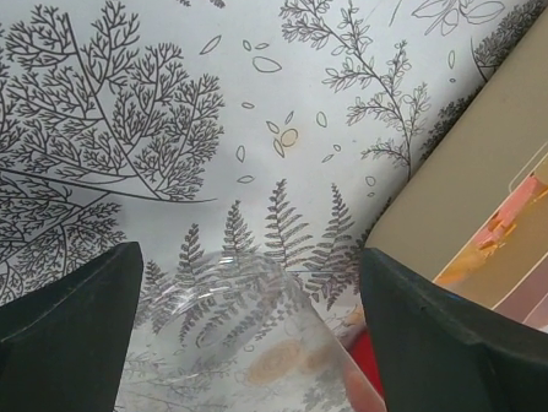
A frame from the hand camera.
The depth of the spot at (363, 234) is 24cm.
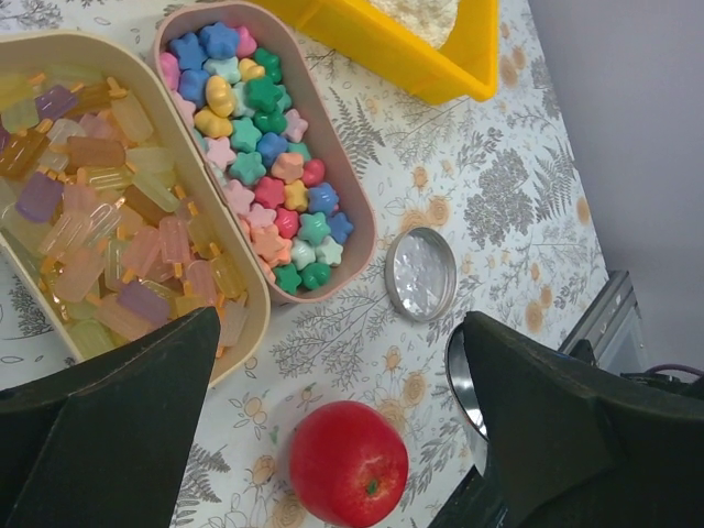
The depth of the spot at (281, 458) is 30cm.
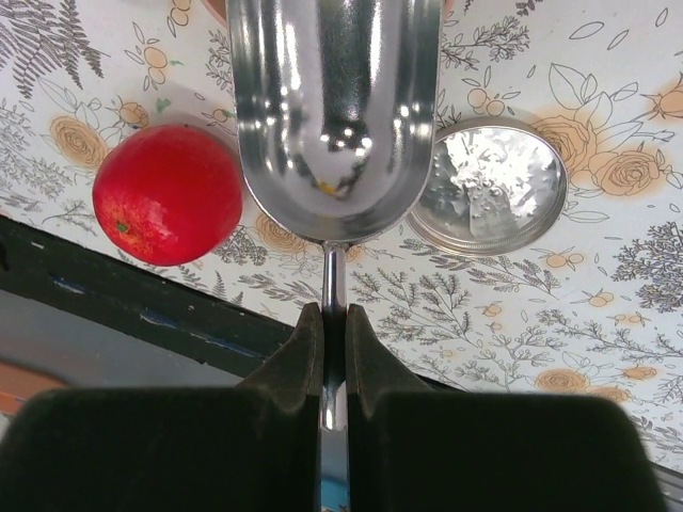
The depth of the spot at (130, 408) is 3cm.
